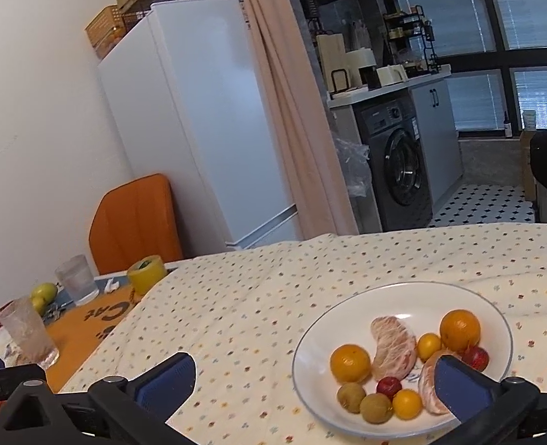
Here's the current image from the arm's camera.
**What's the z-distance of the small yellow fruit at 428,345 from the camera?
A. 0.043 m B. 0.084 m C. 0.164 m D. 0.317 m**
D.

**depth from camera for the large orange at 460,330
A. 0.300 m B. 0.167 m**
A.

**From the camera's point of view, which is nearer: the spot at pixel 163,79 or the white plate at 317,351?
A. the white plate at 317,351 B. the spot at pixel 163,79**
A.

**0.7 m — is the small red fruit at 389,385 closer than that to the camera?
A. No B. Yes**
B.

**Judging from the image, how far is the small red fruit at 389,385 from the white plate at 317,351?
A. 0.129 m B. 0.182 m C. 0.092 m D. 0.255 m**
C.

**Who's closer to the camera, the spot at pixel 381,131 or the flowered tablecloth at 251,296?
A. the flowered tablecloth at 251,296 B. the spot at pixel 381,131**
A.

